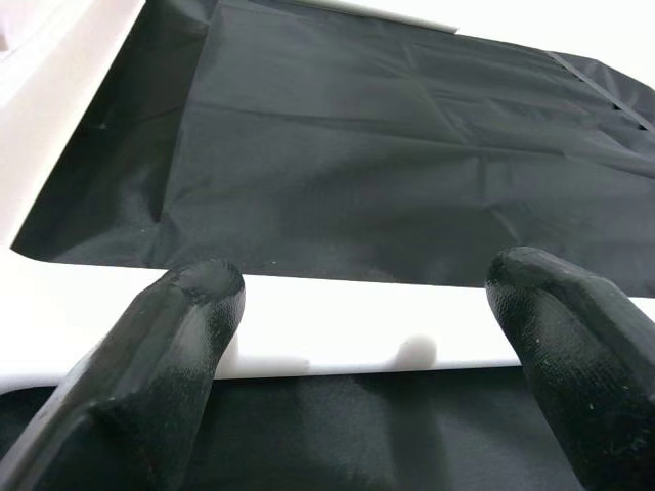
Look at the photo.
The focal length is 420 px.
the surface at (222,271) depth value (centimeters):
9.2
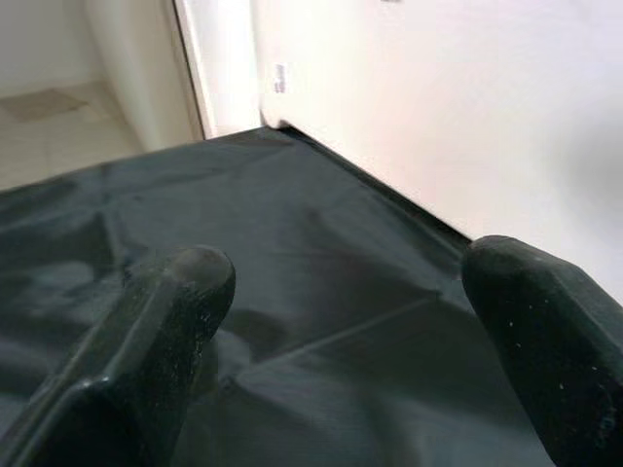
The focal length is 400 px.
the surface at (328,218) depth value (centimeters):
31.4
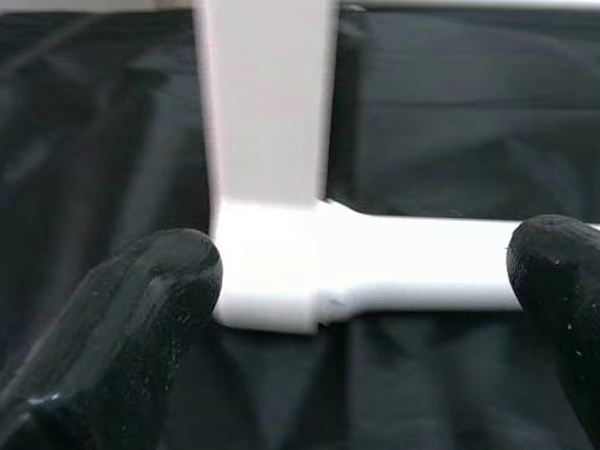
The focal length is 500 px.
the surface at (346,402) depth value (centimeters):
15.1
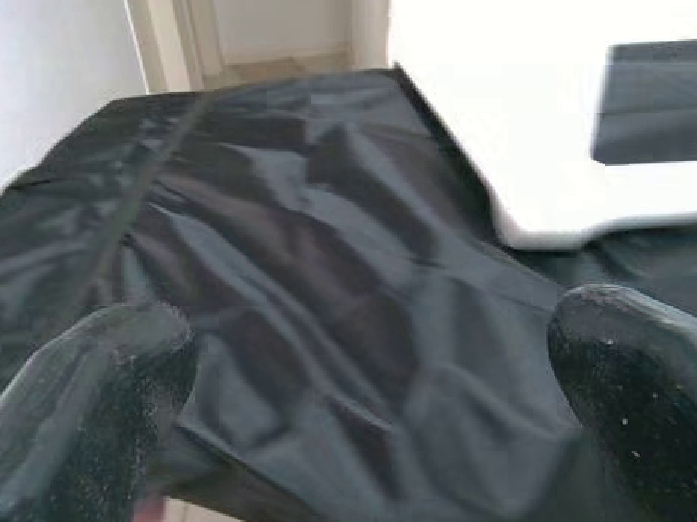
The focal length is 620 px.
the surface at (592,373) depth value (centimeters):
9.2
